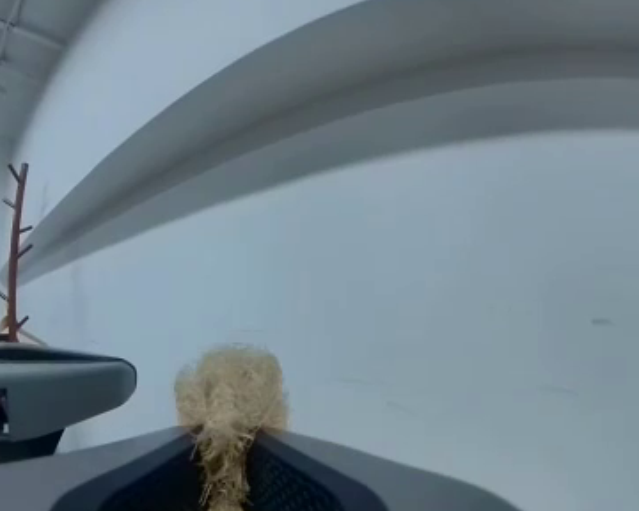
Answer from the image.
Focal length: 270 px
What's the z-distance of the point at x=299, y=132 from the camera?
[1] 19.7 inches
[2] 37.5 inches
[1]

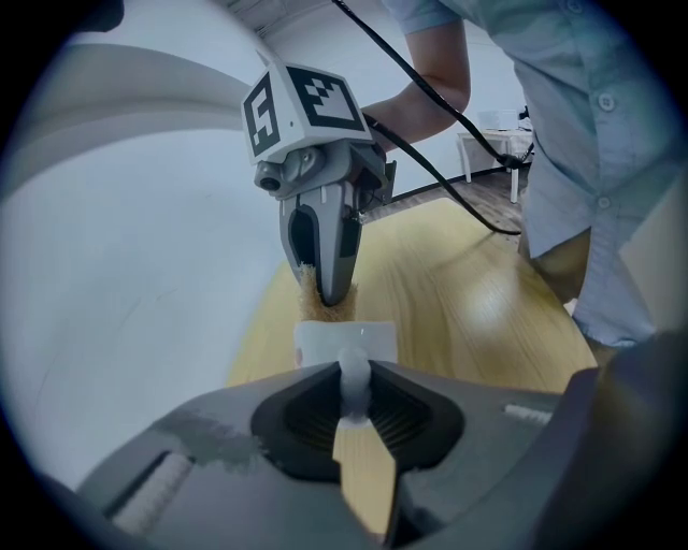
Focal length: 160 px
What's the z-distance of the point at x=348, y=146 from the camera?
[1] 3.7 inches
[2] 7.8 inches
[1]

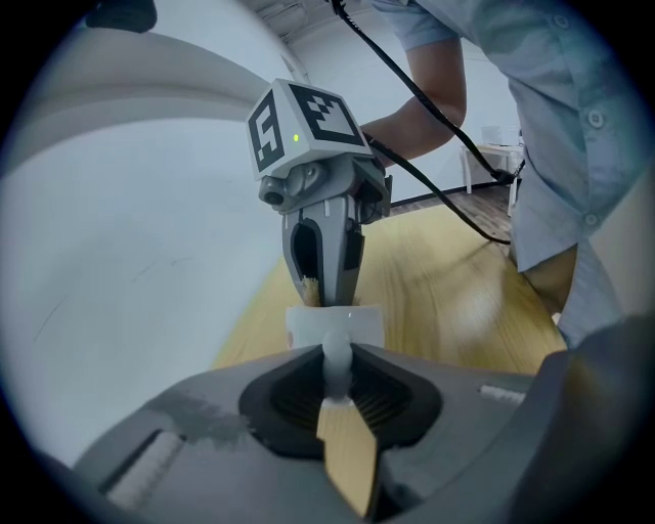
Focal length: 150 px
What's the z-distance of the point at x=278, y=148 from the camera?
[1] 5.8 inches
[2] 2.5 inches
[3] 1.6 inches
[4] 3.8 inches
[4]

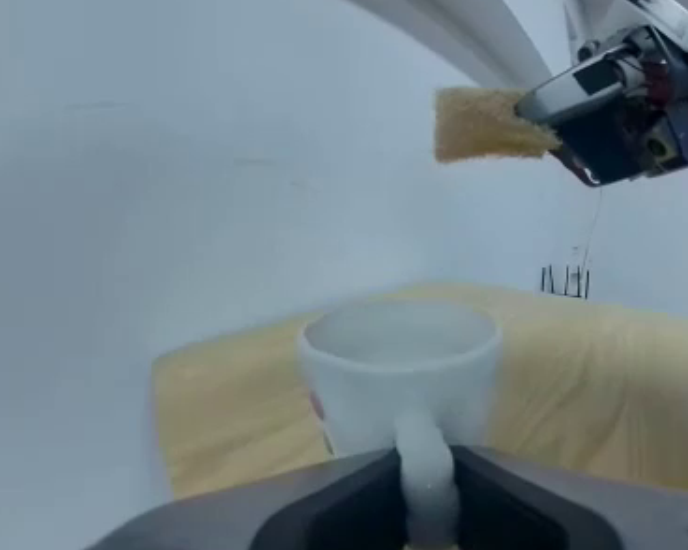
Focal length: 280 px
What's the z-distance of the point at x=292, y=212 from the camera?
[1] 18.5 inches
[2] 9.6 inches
[1]

